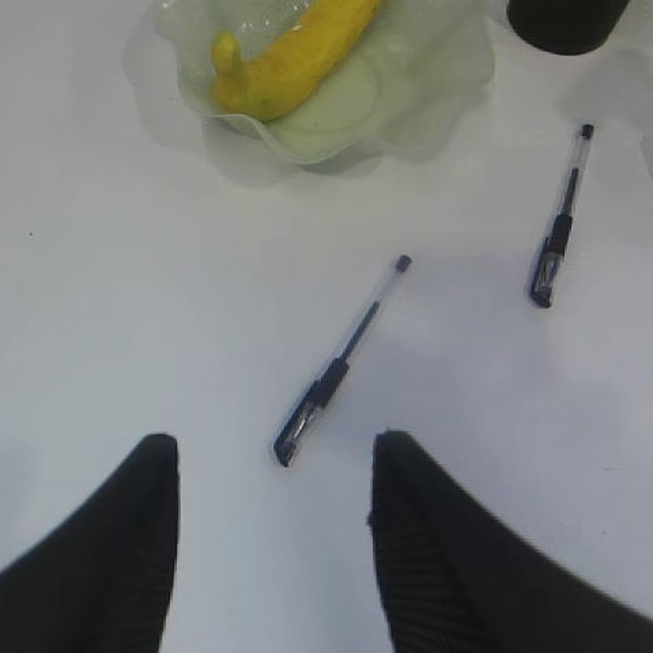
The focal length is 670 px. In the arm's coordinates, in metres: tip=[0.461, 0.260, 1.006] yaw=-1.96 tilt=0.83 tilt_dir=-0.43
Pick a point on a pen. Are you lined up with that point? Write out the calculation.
Pen: at (314, 400)
Where the gripper would land if it went straight down: (247, 580)
Gap right in the picture ≈ 0.034 m
Gap up in the picture ≈ 0.091 m
Picture right, in the arm's axes = (cos(yaw), sin(yaw)) = (cos(-1.96), sin(-1.96)) = (-0.379, -0.925)
Picture up, in the arm's axes = (-sin(yaw), cos(yaw)) = (0.925, -0.379)
Move = gap right * picture right + gap up * picture up = 0.034 * (-0.379, -0.925) + 0.091 * (0.925, -0.379) = (0.071, -0.066) m
Target = tip + move = (0.461, 0.260) + (0.071, -0.066) = (0.532, 0.194) m
Distance to move = sqrt(0.071^2 + (-0.066)^2) = 0.097 m
Lined up (within 0.02 m)? 0.097 >= 0.02, so no
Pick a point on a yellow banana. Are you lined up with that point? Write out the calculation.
Yellow banana: at (264, 87)
Where the gripper would land if it went straight down: (247, 580)
Gap right in the picture ≈ 0.003 m
Gap up in the picture ≈ 0.280 m
Picture right, in the arm's axes = (cos(yaw), sin(yaw)) = (cos(-1.96), sin(-1.96)) = (-0.379, -0.925)
Picture up, in the arm's axes = (-sin(yaw), cos(yaw)) = (0.925, -0.379)
Move = gap right * picture right + gap up * picture up = 0.003 * (-0.379, -0.925) + 0.280 * (0.925, -0.379) = (0.258, -0.109) m
Target = tip + move = (0.461, 0.260) + (0.258, -0.109) = (0.719, 0.151) m
Distance to move = sqrt(0.258^2 + (-0.109)^2) = 0.280 m
Lined up (within 0.02 m)? 0.280 >= 0.02, so no
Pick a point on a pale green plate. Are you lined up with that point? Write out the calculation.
Pale green plate: at (403, 85)
Where the gripper would land if it went straight down: (247, 580)
Gap right in the picture ≈ 0.102 m
Gap up in the picture ≈ 0.327 m
Picture right, in the arm's axes = (cos(yaw), sin(yaw)) = (cos(-1.96), sin(-1.96)) = (-0.379, -0.925)
Picture up, in the arm's axes = (-sin(yaw), cos(yaw)) = (0.925, -0.379)
Move = gap right * picture right + gap up * picture up = 0.102 * (-0.379, -0.925) + 0.327 * (0.925, -0.379) = (0.264, -0.218) m
Target = tip + move = (0.461, 0.260) + (0.264, -0.218) = (0.725, 0.042) m
Distance to move = sqrt(0.264^2 + (-0.218)^2) = 0.342 m
Lined up (within 0.02 m)? 0.342 >= 0.02, so no
